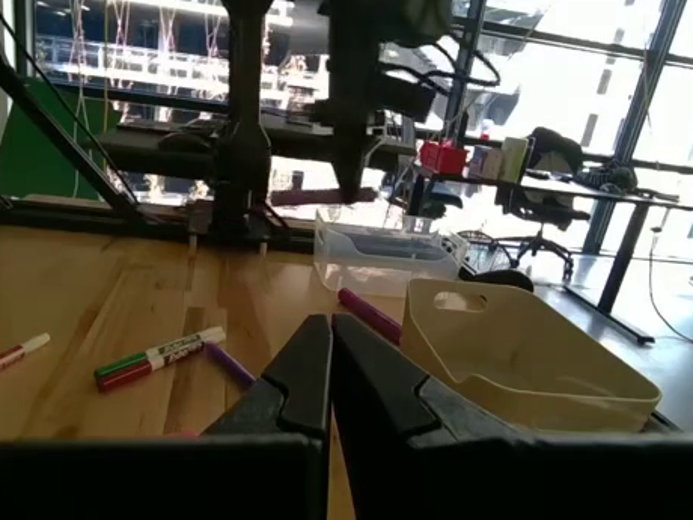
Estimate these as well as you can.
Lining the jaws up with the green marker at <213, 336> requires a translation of 8.4cm left and 19.1cm down.
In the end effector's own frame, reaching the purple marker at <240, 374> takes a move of 5.3cm left, 19.6cm down and 26.4cm forward.
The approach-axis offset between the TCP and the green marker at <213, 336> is 31.9cm.
